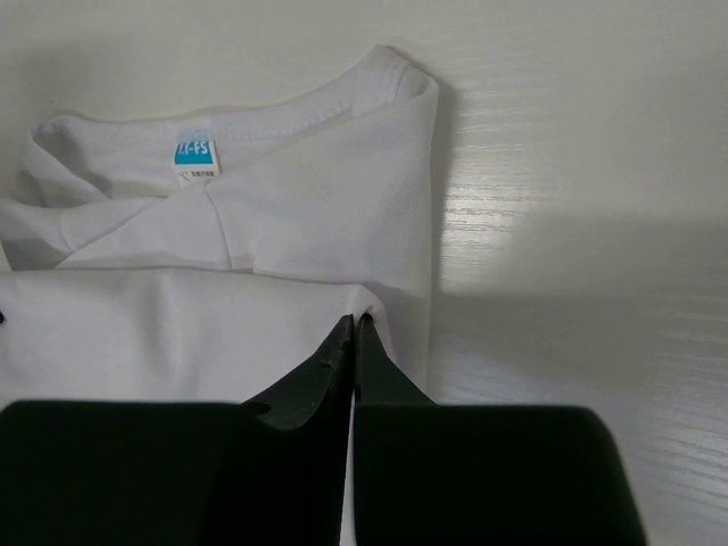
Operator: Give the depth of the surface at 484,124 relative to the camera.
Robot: Depth: 143 mm.
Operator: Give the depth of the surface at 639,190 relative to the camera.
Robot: Depth: 128 mm.
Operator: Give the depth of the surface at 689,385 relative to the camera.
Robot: Depth: 130 mm.
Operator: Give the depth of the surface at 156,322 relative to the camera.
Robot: Depth: 191 mm.
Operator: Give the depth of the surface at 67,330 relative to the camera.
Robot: Depth: 204 mm.
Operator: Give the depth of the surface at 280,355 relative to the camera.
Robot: Depth: 173 mm.
